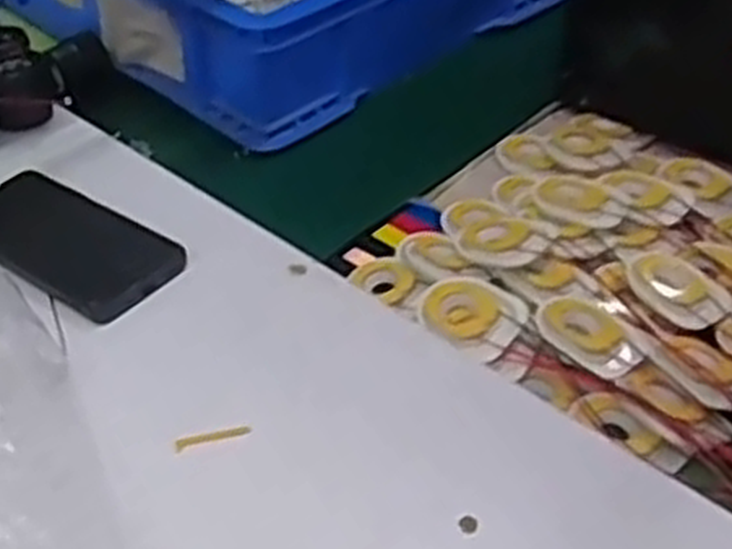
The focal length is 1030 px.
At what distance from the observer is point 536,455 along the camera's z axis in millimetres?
523

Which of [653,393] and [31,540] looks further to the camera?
[653,393]

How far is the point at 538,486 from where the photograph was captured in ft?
1.660

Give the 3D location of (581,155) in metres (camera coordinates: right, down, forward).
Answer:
(0.147, -0.085, 0.762)

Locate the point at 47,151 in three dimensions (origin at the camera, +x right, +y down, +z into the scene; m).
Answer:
(-0.241, -0.093, 0.749)

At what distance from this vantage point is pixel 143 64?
0.898 meters

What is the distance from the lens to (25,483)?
1.521 ft

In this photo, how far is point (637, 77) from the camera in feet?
2.553

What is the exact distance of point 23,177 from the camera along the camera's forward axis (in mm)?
695

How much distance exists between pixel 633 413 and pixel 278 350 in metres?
0.186

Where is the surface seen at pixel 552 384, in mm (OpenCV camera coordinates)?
(97, 59, 584)

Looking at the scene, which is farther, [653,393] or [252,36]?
[252,36]

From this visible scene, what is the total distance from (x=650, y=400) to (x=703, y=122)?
271 mm

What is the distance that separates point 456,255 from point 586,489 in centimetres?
18.6

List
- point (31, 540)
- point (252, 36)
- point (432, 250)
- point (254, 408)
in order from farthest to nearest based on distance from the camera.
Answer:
1. point (252, 36)
2. point (432, 250)
3. point (254, 408)
4. point (31, 540)

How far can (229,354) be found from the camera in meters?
0.576

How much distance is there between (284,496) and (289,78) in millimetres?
402

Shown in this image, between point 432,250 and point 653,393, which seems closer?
point 653,393

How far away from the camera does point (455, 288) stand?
2.030 feet

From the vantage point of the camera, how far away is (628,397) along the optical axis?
571mm

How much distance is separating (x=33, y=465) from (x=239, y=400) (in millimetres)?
120

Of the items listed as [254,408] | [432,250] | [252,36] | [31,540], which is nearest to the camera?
[31,540]

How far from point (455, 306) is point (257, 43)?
272mm
